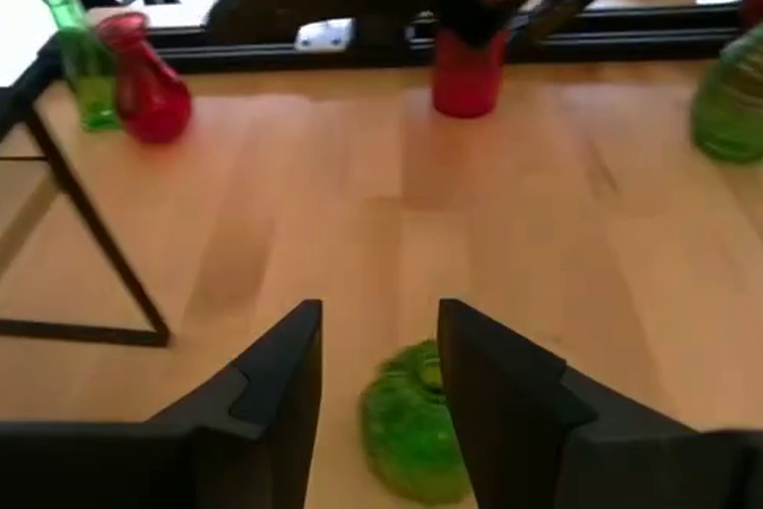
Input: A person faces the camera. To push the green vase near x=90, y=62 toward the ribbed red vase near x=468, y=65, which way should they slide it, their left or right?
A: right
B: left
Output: B
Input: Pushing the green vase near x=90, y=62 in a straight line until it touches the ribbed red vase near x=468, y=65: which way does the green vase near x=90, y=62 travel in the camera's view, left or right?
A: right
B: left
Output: A
